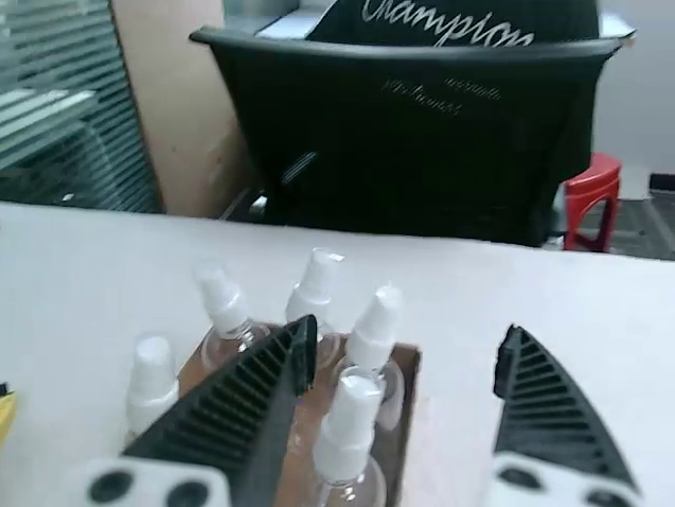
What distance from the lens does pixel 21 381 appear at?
1.367ft

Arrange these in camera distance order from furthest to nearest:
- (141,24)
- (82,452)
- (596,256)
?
(141,24) > (596,256) > (82,452)

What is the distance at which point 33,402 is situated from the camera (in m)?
0.397

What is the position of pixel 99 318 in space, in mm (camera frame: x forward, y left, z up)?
(477, 237, -65)

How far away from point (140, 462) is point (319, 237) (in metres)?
0.496

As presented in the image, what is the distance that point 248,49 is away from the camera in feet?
1.733

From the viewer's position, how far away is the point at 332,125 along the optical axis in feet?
1.988

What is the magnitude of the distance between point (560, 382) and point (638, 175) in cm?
234.2

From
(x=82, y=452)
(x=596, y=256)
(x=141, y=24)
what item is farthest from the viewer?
(x=141, y=24)

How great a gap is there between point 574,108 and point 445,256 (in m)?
0.218

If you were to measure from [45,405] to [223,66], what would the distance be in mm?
394

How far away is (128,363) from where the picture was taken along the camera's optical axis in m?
0.428

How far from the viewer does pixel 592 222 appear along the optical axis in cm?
166.5

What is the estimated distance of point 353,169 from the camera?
2.192ft

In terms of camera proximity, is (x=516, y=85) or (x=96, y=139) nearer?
(x=516, y=85)

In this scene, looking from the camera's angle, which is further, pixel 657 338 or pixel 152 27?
pixel 152 27

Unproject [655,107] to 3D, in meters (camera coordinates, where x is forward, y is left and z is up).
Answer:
(1.917, -1.258, 0.577)

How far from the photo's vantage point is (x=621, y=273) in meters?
0.475

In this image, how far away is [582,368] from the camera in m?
0.380

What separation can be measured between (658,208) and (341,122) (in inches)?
78.02

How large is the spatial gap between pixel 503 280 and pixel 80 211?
0.551 metres

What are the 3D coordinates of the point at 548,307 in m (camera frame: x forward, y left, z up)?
(0.441, -0.191, -0.048)
